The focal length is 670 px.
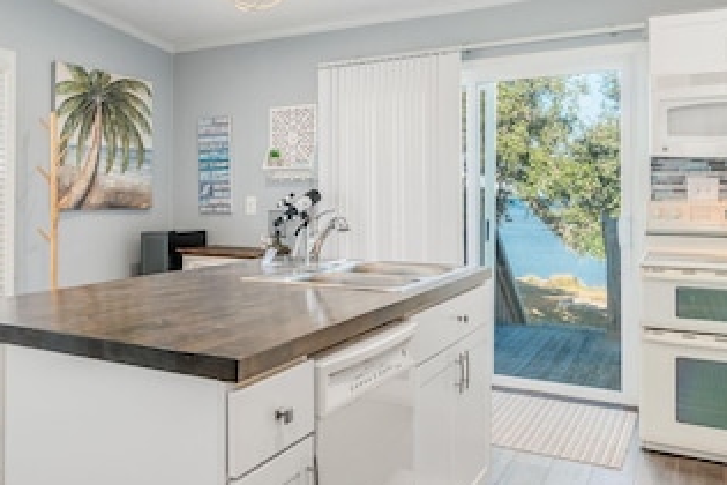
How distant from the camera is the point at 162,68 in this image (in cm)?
538

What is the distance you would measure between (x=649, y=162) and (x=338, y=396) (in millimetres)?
3226

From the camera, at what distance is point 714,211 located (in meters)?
4.14

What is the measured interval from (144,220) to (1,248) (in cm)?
142

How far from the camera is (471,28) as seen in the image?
4.58 metres

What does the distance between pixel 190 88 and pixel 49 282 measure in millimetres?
2099

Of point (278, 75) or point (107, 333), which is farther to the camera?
point (278, 75)

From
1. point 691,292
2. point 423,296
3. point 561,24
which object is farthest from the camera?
point 561,24

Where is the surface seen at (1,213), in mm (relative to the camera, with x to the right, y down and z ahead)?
(-2311, -174, 3895)

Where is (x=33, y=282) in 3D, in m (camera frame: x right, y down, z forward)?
(-2.22, 0.28, 4.18)

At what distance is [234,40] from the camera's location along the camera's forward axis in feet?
17.1

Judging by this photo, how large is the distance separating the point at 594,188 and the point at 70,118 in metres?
3.50

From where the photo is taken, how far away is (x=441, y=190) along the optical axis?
15.1 feet

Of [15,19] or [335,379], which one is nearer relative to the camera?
[335,379]

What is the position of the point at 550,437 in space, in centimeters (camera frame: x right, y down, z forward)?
(92, 99, 382)

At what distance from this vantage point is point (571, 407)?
4359mm

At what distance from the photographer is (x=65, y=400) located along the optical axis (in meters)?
1.41

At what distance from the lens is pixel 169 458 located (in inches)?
51.6

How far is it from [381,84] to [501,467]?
2.58m

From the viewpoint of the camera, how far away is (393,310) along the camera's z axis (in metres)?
1.89

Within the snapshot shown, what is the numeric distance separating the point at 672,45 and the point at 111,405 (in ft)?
11.4

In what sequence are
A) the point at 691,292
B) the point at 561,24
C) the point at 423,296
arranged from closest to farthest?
1. the point at 423,296
2. the point at 691,292
3. the point at 561,24

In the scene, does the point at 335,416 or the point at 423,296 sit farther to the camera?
the point at 423,296
